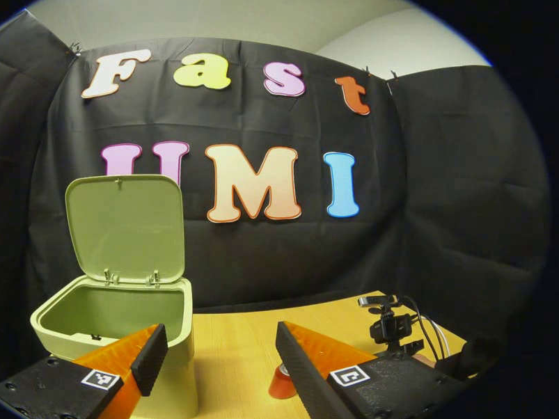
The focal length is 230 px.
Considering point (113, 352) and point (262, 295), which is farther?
point (262, 295)

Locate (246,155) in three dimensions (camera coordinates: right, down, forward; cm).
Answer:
(-10.4, -20.9, 72.4)

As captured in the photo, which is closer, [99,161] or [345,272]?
[99,161]

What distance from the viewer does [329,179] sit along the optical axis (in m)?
0.832

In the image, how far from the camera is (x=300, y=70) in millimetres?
805

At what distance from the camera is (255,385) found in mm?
323

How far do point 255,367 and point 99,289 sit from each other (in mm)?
393

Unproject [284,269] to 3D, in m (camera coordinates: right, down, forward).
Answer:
(0.025, 0.246, 0.787)

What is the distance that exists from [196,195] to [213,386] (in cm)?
61.3

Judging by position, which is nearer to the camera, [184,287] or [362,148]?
[184,287]

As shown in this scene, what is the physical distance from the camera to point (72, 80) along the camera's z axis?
1.406 ft

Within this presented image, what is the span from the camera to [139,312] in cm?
27.7

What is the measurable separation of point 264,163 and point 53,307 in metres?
0.725

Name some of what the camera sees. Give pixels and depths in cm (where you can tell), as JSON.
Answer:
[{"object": "short stand", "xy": [388, 325]}, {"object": "open bin", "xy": [116, 314], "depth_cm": 25.9}]

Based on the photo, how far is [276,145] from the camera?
0.766 meters

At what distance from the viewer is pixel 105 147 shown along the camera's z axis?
1.752 ft

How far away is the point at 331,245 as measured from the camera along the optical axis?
83.9cm

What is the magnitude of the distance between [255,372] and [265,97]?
98.4 cm
